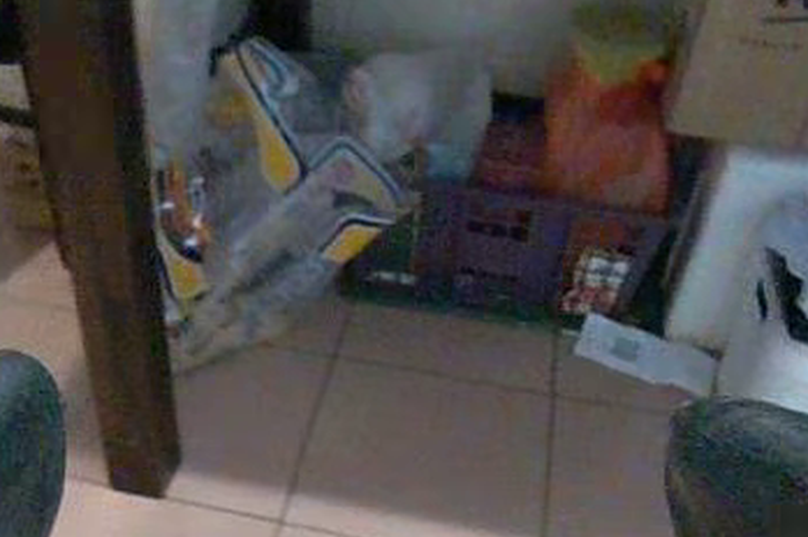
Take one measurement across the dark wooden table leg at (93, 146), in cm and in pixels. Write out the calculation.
Physical span ≈ 8.1 cm
Edge pixels: (42, 153), (143, 140)
Span in pixels = √((143 - 42)² + (153 - 140)²) = 102 px
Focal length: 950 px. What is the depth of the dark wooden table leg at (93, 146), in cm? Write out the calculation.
Depth = focal length × physical span / span in pixels = 950 × 8.1 / 102 = 75.4 cm
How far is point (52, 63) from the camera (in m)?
0.696
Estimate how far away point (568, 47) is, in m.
1.115
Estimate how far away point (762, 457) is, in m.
0.086
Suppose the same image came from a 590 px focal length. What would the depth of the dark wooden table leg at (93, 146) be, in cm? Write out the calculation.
Depth = focal length × physical span / span in pixels = 590 × 8.1 / 102 = 46.9 cm
